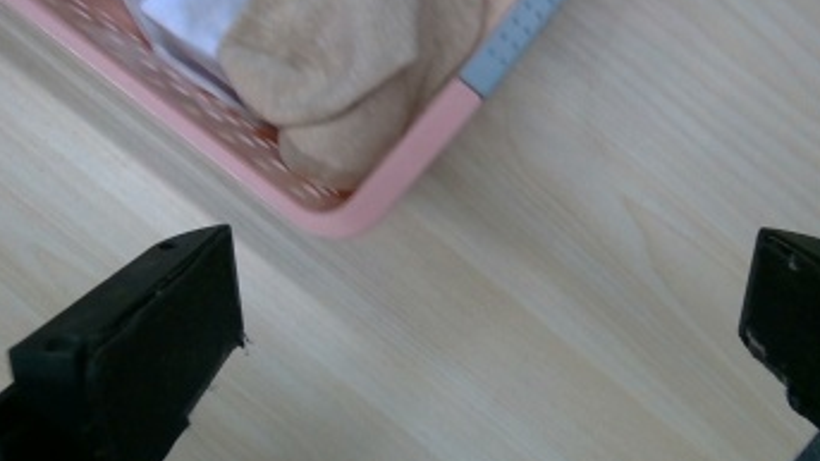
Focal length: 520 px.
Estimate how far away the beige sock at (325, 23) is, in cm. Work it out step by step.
Actual size ≈ 7.3 cm
Edge pixels: (235, 23), (417, 23)
Size in the image = 417 - 235 = 182 px
Distance = focal length × actual size / size in the image = 520 × 7.3 / 182 = 20.9 cm
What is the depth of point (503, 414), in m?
0.245
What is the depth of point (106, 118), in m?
0.239
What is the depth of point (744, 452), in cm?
24.7
